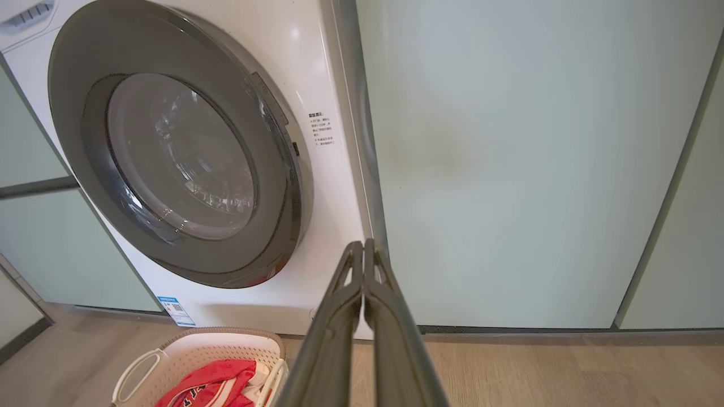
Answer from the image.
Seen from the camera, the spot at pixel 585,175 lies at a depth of 39.0 centimetres.
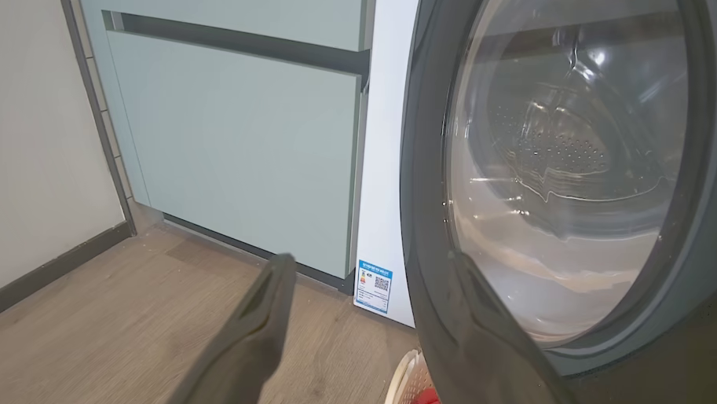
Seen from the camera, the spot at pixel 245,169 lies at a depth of 73.2 centimetres.
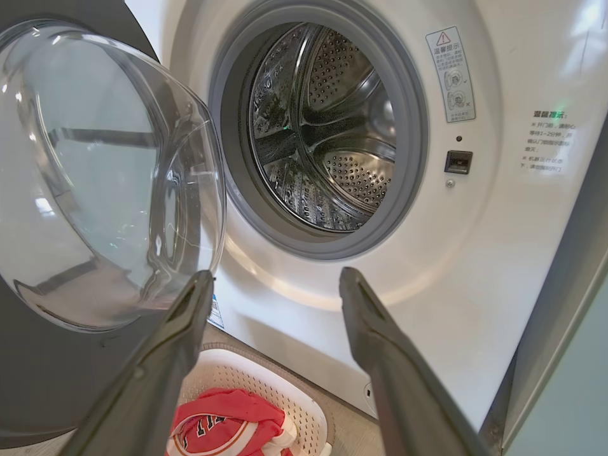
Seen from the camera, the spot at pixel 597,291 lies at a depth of 29.8 centimetres.
